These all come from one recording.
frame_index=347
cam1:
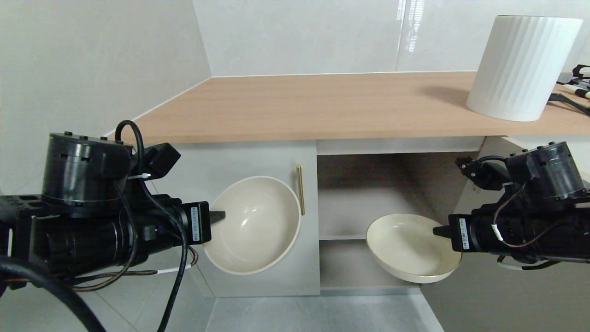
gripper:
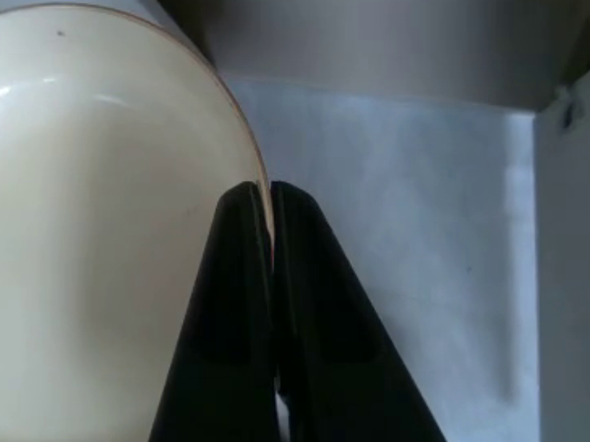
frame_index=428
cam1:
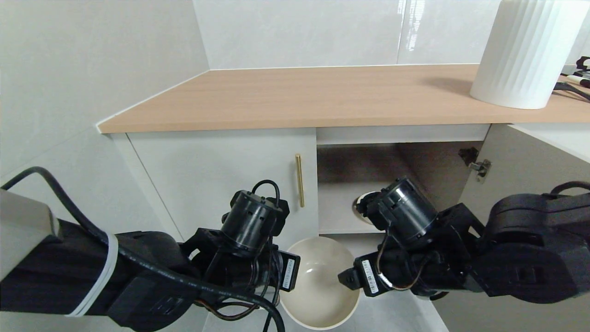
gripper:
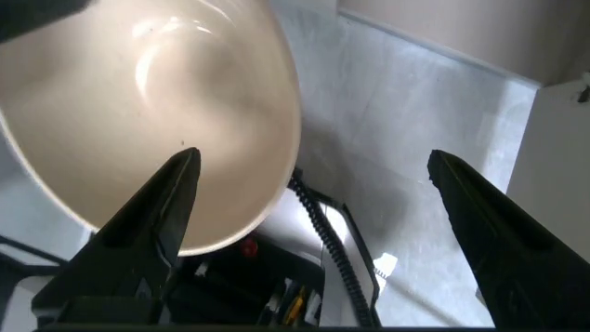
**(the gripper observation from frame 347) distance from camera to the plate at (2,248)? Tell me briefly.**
155 mm.

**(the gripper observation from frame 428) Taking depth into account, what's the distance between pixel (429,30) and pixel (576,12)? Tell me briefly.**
approx 224 mm

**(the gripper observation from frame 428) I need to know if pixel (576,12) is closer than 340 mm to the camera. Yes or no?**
No.

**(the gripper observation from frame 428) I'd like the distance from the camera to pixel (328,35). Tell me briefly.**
Roughly 684 mm from the viewpoint.

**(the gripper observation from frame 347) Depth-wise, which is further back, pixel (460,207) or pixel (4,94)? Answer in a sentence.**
The more distant is pixel (460,207).

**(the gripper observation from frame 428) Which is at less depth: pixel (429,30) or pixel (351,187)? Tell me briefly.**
Should be pixel (429,30).

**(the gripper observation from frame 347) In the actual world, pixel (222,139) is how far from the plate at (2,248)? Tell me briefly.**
Close to 79 mm.

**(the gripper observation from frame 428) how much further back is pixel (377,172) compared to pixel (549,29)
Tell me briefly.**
Roughly 193 mm.

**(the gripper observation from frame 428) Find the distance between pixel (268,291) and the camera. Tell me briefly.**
About 516 mm.

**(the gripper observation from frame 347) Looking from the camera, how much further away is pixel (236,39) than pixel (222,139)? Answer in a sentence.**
Pixel (236,39) is farther by 541 mm.

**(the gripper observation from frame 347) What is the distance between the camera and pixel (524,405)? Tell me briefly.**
727 mm, roughly.

